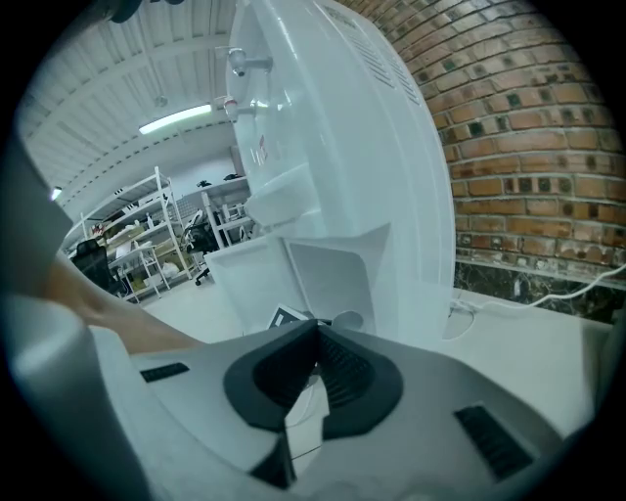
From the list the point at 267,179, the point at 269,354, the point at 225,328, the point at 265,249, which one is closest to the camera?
the point at 269,354

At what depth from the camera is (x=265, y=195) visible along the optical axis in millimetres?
132

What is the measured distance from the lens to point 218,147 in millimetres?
2515

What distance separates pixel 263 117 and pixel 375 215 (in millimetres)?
241

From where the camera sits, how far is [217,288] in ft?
4.074

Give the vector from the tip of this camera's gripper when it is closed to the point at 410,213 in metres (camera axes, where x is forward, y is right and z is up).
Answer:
(0.017, 0.098, 0.087)

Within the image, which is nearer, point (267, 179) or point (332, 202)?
point (332, 202)

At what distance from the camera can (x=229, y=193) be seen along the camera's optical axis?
87.6cm

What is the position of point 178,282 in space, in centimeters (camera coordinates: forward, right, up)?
(188.0, -223.3, -54.1)

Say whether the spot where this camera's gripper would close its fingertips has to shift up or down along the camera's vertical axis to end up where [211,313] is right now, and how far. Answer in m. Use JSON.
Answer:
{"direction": "down", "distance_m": 0.388}

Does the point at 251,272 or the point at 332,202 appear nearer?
the point at 332,202

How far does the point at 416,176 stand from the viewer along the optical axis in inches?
4.74

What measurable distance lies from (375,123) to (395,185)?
0.180ft

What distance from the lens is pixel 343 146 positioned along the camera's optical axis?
3.25 inches

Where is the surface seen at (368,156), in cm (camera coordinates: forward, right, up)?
(9.2, 3.8, 6.7)

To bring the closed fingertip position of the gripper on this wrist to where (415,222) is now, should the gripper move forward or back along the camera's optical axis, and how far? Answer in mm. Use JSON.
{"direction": "forward", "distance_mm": 23}

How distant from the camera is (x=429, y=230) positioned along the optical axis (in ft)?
0.430

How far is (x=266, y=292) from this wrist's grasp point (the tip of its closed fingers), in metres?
0.344

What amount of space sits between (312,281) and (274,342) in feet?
0.817

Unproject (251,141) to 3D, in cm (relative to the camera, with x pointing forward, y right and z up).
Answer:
(24.3, -12.5, 21.6)

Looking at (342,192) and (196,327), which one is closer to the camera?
(342,192)

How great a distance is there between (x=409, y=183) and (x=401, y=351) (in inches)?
5.46

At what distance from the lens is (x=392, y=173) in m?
0.107

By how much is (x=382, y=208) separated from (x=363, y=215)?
22mm

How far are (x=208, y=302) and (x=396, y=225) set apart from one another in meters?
1.362

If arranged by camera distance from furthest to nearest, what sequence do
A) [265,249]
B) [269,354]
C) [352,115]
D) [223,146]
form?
[223,146] > [265,249] > [352,115] > [269,354]

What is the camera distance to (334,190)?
0.290 feet
